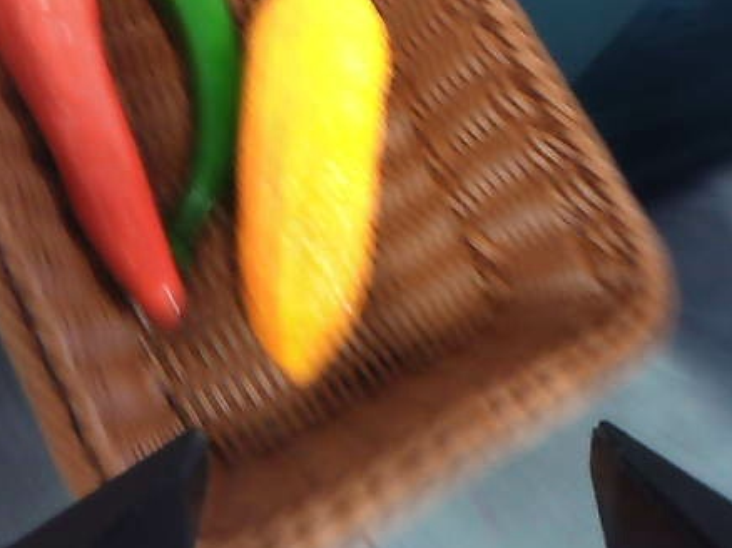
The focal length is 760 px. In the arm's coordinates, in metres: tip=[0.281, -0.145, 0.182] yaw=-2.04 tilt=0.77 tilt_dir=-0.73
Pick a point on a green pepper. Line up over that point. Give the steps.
Green pepper: pixel (174, 14)
Spot straight below the gripper: (323, 499)
Offset right in the image ~ -0.057 m
Offset up in the image ~ 0.168 m
Image right, in the arm's axes = (cos(yaw), sin(yaw)) = (cos(-2.04), sin(-2.04)) = (-0.452, -0.892)
Image up, in the arm's axes = (-sin(yaw), cos(yaw)) = (0.892, -0.452)
Move = offset right * image right + offset up * image up = -0.057 * (-0.452, -0.892) + 0.168 * (0.892, -0.452) = (0.176, -0.025) m
Target = tip + move = (0.281, -0.145) + (0.176, -0.025) = (0.457, -0.170) m
Distance to move = sqrt(0.176**2 + (-0.025)**2) = 0.178 m
Already lined up (within 0.02 m)? 0.178 >= 0.02, so no
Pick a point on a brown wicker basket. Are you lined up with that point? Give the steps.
Brown wicker basket: pixel (523, 248)
Spot straight below the gripper: (323, 499)
Offset right in the image ~ 0.078 m
Offset up in the image ~ 0.096 m
Image right, in the arm's axes = (cos(yaw), sin(yaw)) = (cos(-2.04), sin(-2.04)) = (-0.452, -0.892)
Image up, in the arm's axes = (-sin(yaw), cos(yaw)) = (0.892, -0.452)
Move = offset right * image right + offset up * image up = 0.078 * (-0.452, -0.892) + 0.096 * (0.892, -0.452) = (0.050, -0.113) m
Target = tip + move = (0.281, -0.145) + (0.050, -0.113) = (0.331, -0.258) m
Distance to move = sqrt(0.050**2 + (-0.113)**2) = 0.124 m
Lined up (within 0.02 m)? 0.124 >= 0.02, so no
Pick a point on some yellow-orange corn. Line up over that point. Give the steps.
Yellow-orange corn: pixel (310, 171)
Spot straight below the gripper: (323, 499)
Offset right in the image ~ -0.009 m
Offset up in the image ~ 0.101 m
Image right, in the arm's axes = (cos(yaw), sin(yaw)) = (cos(-2.04), sin(-2.04)) = (-0.452, -0.892)
Image up, in the arm's axes = (-sin(yaw), cos(yaw)) = (0.892, -0.452)
Move = offset right * image right + offset up * image up = -0.009 * (-0.452, -0.892) + 0.101 * (0.892, -0.452) = (0.094, -0.038) m
Target = tip + move = (0.281, -0.145) + (0.094, -0.038) = (0.375, -0.183) m
Distance to move = sqrt(0.094**2 + (-0.038)**2) = 0.101 m
Already lined up (within 0.02 m)? 0.101 >= 0.02, so no
